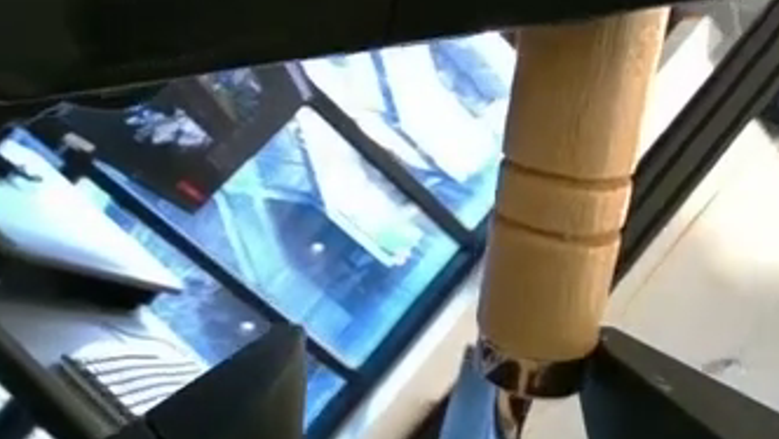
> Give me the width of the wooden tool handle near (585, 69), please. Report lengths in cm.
roughly 1.5cm
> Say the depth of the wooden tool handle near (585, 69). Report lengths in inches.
Roughly 3.3in from the viewpoint.
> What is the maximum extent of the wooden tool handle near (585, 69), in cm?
close to 4.4cm
